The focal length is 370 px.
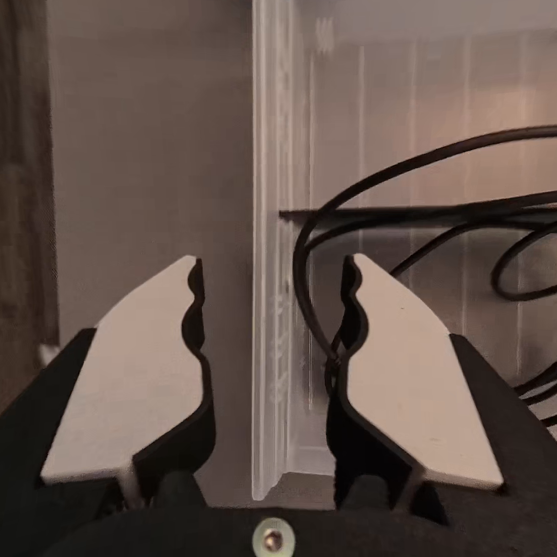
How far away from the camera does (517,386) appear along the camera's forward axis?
0.783 ft

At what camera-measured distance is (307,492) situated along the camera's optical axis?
0.265 meters

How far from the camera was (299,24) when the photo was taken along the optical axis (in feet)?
0.783

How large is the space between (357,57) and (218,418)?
279mm

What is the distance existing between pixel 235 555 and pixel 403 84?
283 millimetres

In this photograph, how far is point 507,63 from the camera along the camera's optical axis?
0.245 m

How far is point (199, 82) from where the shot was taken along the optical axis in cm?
27.6

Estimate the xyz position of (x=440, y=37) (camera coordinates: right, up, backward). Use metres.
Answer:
(0.109, 0.163, -0.252)

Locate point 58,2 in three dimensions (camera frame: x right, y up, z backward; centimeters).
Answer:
(-17.4, 21.8, -29.4)

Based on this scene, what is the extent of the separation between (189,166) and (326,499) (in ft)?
0.864

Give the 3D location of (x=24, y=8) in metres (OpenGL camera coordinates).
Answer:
(-0.769, 0.816, -1.123)

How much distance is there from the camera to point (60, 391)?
74 mm

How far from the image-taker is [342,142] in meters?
0.261

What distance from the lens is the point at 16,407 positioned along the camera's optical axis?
71 millimetres

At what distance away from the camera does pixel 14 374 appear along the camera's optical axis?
1.133 m
